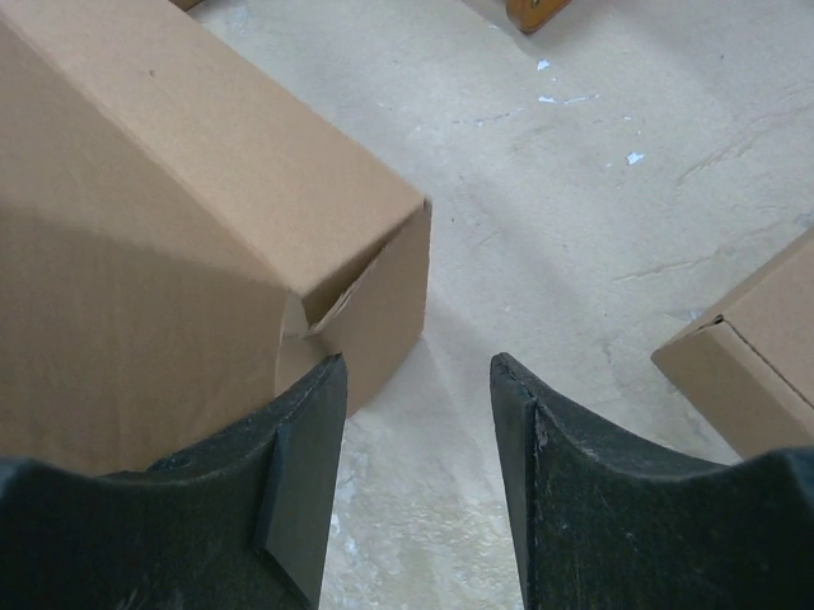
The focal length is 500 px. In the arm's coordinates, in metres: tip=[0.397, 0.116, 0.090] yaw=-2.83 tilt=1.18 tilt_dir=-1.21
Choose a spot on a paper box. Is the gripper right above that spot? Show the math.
Paper box: at (201, 242)
Spot straight below the gripper: (434, 396)
Gap right in the image ≈ -0.059 m
Gap up in the image ≈ 0.034 m
Image right, in the arm's axes = (cos(yaw), sin(yaw)) = (cos(-2.83), sin(-2.83)) = (-0.952, -0.307)
Image up, in the arm's axes = (-sin(yaw), cos(yaw)) = (0.307, -0.952)
Move = gap right * image right + gap up * image up = -0.059 * (-0.952, -0.307) + 0.034 * (0.307, -0.952) = (0.067, -0.014) m
Target = tip + move = (0.397, 0.116) + (0.067, -0.014) = (0.464, 0.102) m
Length of the move = sqrt(0.067^2 + (-0.014)^2) = 0.068 m
Lined up (within 0.02 m)? 0.068 >= 0.02, so no
